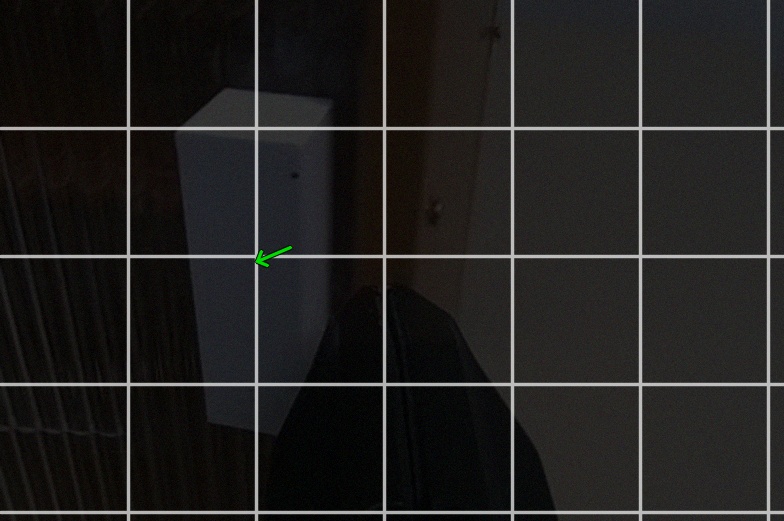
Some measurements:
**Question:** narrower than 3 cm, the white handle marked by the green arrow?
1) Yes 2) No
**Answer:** 1

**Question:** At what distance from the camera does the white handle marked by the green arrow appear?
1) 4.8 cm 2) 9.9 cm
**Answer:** 2

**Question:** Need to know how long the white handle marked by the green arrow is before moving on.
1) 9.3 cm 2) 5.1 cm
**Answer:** 2

